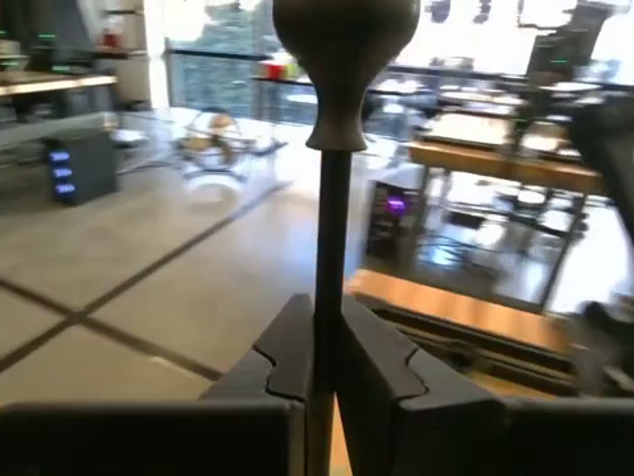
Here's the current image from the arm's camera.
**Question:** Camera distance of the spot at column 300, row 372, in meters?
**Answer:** 0.066 meters.

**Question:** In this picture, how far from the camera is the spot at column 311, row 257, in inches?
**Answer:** Looks like 99.6 inches.

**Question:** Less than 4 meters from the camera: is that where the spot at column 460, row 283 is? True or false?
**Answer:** true

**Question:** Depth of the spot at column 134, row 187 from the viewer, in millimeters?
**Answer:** I'd say 3400 millimeters.

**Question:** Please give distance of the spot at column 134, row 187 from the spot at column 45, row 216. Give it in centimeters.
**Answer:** About 75.7 centimeters apart.

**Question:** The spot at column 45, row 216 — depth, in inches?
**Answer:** It's 110.0 inches away.

